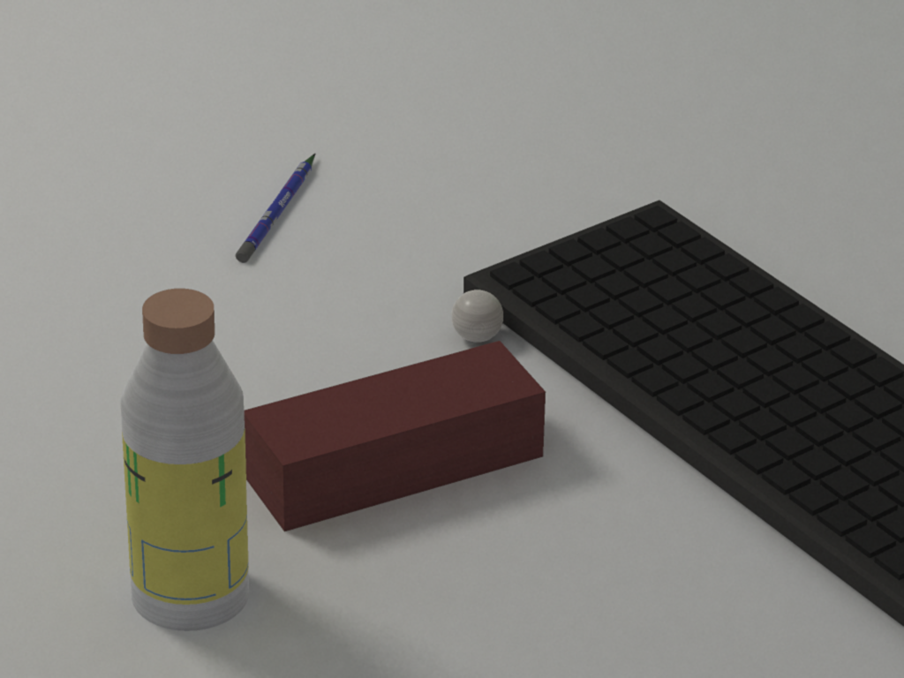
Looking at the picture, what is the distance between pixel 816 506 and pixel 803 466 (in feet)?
0.099

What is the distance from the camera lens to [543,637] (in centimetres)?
131.1

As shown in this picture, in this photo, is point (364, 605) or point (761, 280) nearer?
point (364, 605)

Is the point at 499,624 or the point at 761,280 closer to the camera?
the point at 499,624

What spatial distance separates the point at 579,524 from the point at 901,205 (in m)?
0.338

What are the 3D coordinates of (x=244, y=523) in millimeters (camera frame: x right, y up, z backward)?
(-90, -81, -1303)

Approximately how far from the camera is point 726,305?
150.2 centimetres

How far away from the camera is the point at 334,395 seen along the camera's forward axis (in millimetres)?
1393

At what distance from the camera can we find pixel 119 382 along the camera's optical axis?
1.465 meters

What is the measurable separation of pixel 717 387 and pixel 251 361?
0.231m

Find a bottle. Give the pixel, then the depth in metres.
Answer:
(184, 470), 1.261 metres

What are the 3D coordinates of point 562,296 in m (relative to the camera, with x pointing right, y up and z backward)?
(0.056, 0.022, -1.509)

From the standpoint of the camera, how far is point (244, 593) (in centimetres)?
132.2

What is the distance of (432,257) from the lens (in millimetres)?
1563

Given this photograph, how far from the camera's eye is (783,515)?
136.5cm

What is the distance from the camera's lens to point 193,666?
1291 mm

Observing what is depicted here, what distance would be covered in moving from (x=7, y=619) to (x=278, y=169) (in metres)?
0.398

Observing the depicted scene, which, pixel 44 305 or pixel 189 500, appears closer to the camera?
pixel 189 500

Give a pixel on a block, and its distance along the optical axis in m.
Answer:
(393, 434), 1.369 m
